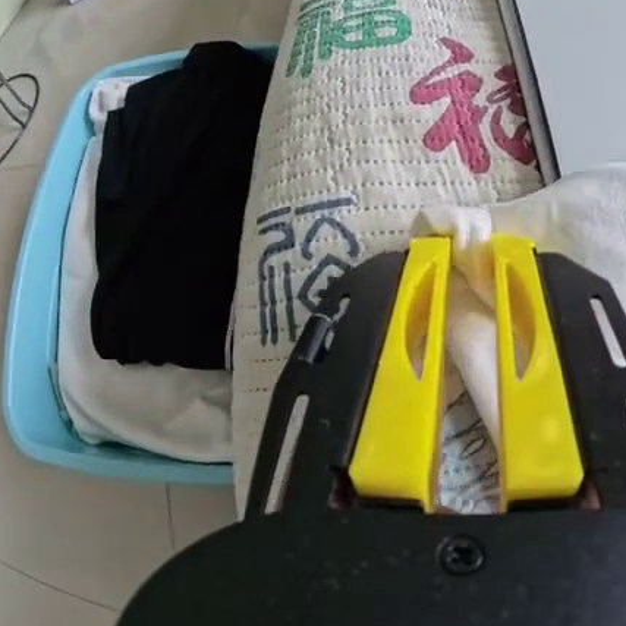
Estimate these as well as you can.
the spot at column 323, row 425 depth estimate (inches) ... 3.1
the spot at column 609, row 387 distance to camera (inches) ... 2.5
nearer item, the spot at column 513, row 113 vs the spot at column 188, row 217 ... spot at column 513, row 113
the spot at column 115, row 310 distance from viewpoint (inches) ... 18.3
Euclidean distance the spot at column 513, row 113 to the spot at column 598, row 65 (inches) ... 3.0
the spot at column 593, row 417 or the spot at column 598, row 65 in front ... spot at column 593, row 417
